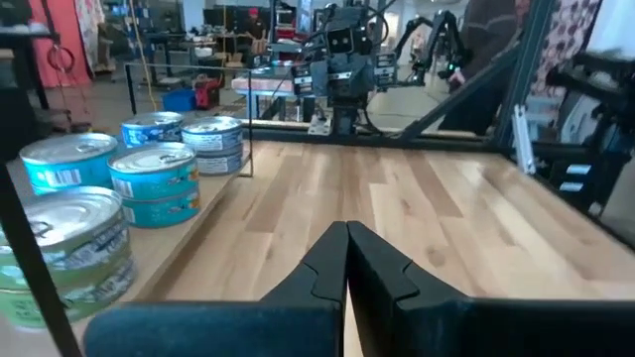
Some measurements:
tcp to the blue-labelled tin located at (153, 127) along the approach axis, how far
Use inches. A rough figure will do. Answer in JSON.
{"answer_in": 14}

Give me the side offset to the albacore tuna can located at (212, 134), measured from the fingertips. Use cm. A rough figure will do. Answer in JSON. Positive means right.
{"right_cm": -16}

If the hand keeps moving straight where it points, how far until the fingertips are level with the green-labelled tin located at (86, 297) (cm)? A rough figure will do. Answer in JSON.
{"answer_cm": 8}

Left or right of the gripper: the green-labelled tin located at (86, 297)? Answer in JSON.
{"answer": "left"}

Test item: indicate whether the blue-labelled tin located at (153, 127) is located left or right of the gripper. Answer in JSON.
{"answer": "left"}

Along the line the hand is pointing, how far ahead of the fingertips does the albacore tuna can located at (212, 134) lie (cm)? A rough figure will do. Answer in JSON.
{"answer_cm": 33}

